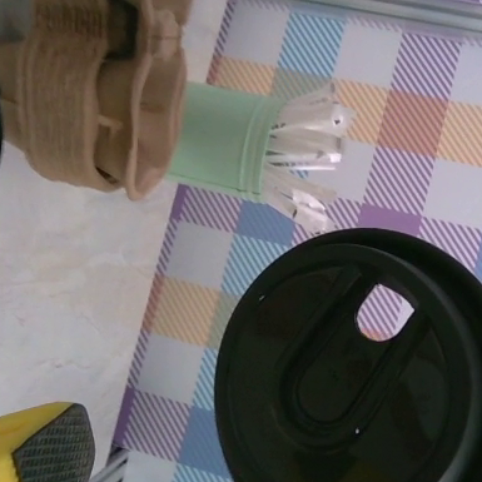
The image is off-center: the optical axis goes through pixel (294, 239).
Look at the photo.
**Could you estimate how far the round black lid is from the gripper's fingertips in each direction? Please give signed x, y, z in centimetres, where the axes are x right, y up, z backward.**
(1.9, -0.4, -3.2)

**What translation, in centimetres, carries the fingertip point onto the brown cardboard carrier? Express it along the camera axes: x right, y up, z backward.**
(-11.7, 12.9, -18.4)

